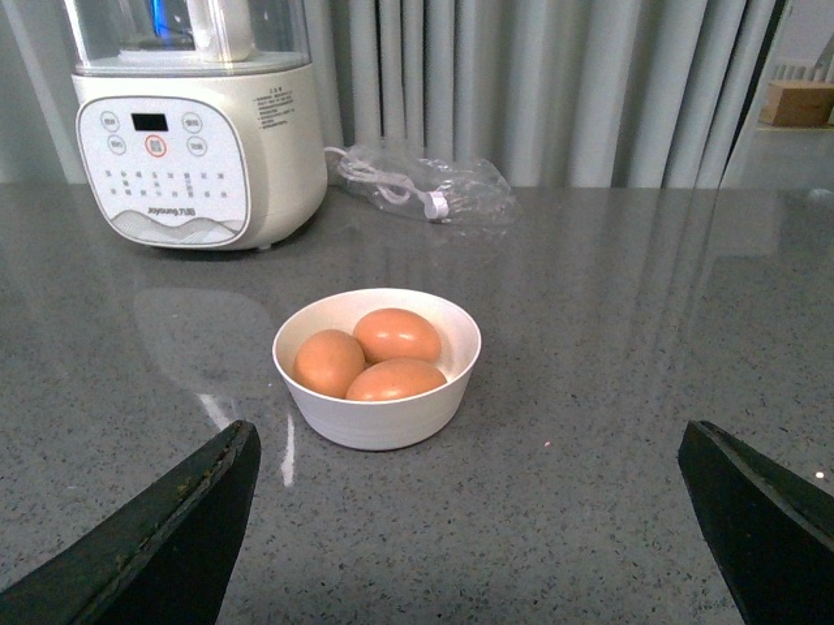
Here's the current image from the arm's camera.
Prompt: Give me the fingertip distance to the topmost egg. Report lengths in inches. Answer in JSON.
Response: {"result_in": 8.7}

Prompt: What lateral offset separates the white bowl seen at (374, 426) from the gripper's fingertips? Report lengths in inches. Answer in JSON. Count right as positive.
Response: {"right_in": -1.2}

Prompt: Would the gripper have to move left or right to meet the white appliance? Answer in JSON.
Response: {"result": "left"}

Prompt: Teleop check — nudging the hand 11 inches forward, would it still be short of the white appliance? Answer in JSON.
Response: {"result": true}

